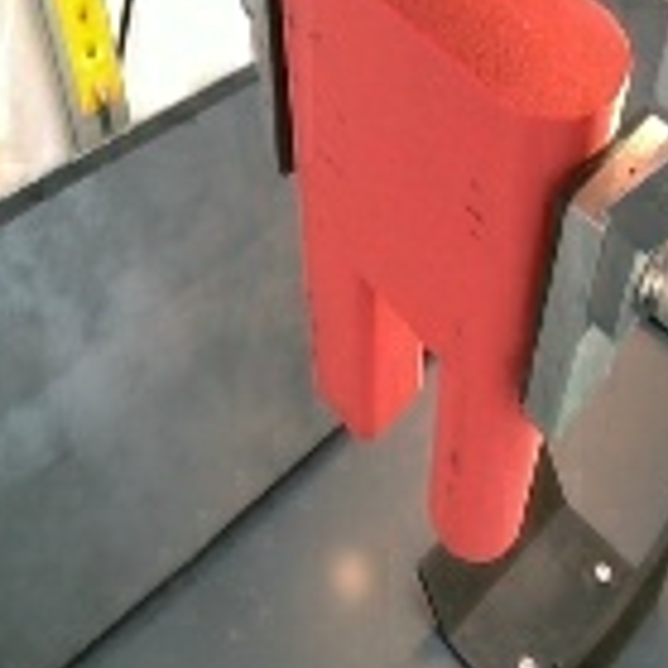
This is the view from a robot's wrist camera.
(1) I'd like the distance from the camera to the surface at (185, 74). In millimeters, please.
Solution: It's 649 mm away.
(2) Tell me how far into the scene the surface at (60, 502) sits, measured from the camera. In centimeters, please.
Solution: Looks like 47.3 cm.
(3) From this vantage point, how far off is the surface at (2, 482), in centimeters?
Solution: The camera is 46.2 cm from the surface at (2, 482).
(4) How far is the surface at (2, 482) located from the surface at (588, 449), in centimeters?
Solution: Around 39.8 cm, point to point.
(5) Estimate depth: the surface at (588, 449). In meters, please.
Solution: The camera is 0.545 m from the surface at (588, 449).
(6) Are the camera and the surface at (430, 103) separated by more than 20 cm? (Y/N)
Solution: N
